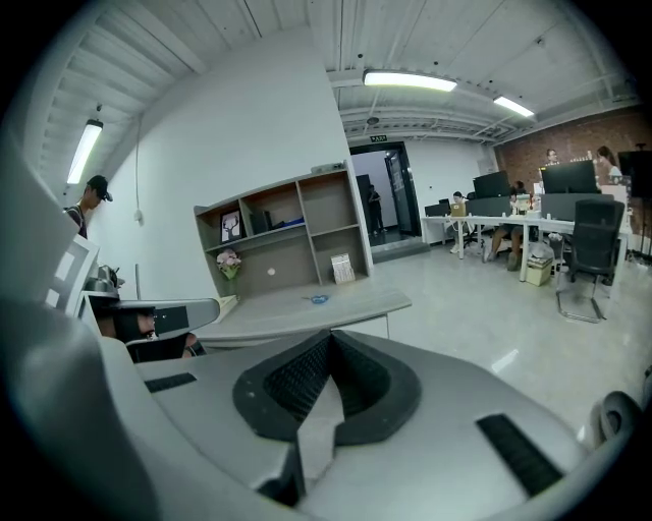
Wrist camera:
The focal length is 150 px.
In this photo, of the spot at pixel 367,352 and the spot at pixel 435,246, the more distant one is the spot at pixel 435,246.
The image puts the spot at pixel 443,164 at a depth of 292 centimeters.
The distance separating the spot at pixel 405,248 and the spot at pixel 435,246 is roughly 86 centimeters.
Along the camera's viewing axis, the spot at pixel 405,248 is 322 centimeters out.
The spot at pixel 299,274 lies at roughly 91 centimeters from the camera.
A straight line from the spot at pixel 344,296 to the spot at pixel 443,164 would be 430 centimeters long.
